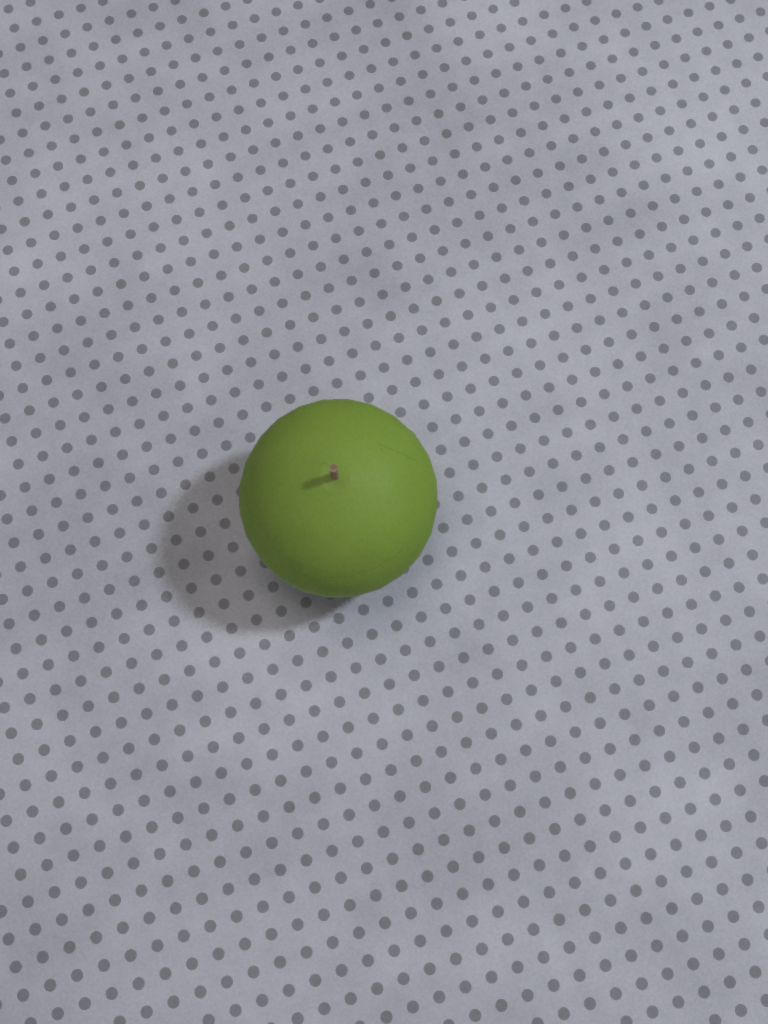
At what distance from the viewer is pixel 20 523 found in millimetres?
377

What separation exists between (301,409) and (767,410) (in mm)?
177

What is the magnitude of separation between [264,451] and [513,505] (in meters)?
0.100

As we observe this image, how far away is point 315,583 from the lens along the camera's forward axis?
1.086 ft

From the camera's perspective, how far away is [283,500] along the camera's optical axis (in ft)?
1.051

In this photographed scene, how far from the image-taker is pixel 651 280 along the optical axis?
1.303 feet

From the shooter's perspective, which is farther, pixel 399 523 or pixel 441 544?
pixel 441 544

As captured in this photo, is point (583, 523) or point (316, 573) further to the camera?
point (583, 523)

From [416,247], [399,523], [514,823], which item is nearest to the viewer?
[399,523]

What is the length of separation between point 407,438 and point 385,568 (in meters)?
0.042

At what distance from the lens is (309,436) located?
0.324 m

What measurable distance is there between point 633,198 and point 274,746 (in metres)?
0.248

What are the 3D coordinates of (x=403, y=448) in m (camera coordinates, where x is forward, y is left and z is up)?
(0.329, -0.006, 0.020)

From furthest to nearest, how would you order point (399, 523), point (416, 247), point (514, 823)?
point (416, 247) > point (514, 823) > point (399, 523)

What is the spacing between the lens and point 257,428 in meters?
0.385

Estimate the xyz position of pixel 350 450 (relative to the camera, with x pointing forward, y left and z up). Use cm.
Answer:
(32.1, 1.0, 1.9)

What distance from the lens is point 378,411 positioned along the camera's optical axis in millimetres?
338

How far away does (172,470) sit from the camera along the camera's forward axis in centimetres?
38.1

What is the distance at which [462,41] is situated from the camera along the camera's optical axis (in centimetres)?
41.8

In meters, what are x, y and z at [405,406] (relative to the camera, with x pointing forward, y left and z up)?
(0.387, -0.008, 0.039)

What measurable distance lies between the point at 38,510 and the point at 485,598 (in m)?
0.165

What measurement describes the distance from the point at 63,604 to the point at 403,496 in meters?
0.135
